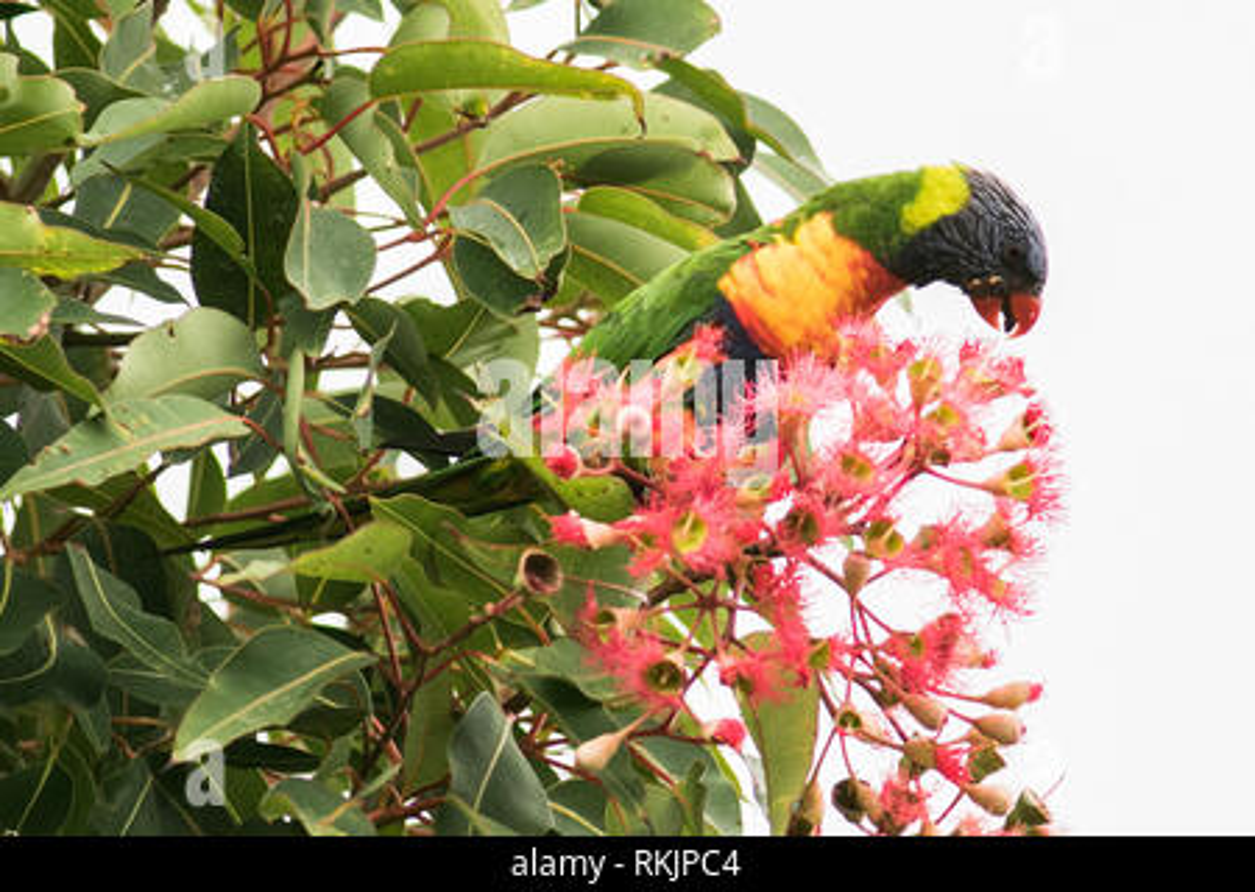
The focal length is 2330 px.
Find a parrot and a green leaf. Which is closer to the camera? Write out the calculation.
Parrot: pixel (782, 299), depth ≈ 73.3 cm
Green leaf: pixel (489, 71), depth ≈ 61.4 cm
Compare the depths: 61.4 < 73.3
Answer: green leaf
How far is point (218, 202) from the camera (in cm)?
62.3
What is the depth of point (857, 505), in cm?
55.3
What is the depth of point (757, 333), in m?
0.737
